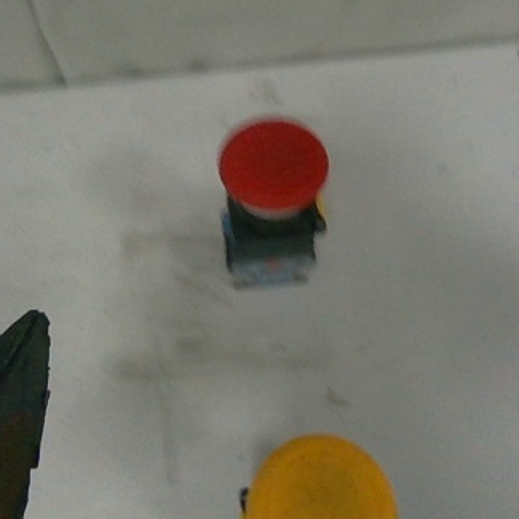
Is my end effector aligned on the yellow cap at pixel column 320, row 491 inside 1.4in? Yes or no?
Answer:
No
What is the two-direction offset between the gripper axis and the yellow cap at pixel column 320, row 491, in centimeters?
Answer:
right 1, down 8
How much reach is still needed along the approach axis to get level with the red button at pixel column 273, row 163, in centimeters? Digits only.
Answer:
12
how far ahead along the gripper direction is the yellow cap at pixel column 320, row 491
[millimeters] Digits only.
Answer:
24
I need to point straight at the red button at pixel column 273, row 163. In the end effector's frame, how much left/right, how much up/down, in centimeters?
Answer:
right 1, down 4
